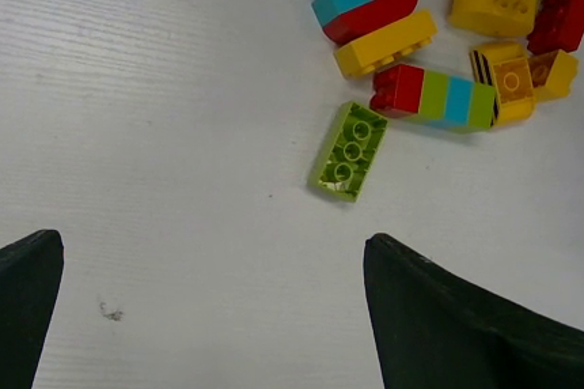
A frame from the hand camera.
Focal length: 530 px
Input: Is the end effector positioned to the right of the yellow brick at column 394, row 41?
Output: no
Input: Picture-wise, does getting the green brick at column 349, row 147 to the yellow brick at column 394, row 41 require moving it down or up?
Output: up
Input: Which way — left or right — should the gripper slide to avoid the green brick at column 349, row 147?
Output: left
